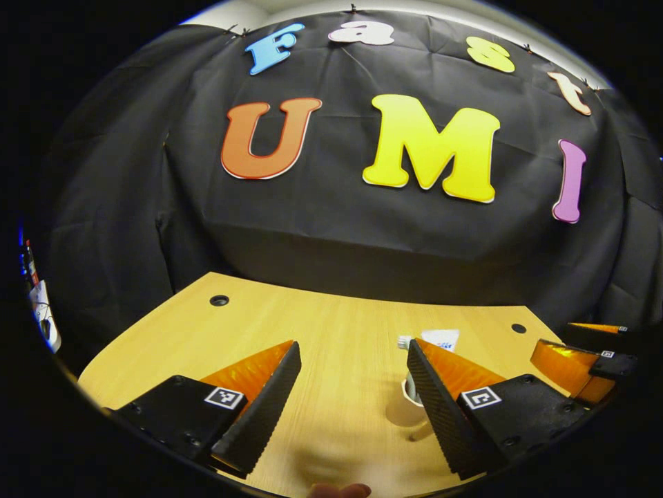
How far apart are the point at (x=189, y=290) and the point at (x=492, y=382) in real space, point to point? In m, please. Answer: around 0.582 m
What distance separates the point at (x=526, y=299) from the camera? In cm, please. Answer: around 46.0 cm
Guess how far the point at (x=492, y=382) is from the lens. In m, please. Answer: around 0.064 m
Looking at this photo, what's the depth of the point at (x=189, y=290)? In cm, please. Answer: around 45.3 cm
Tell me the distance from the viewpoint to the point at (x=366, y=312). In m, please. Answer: around 0.465 m
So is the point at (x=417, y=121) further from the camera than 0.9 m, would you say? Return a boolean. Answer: false
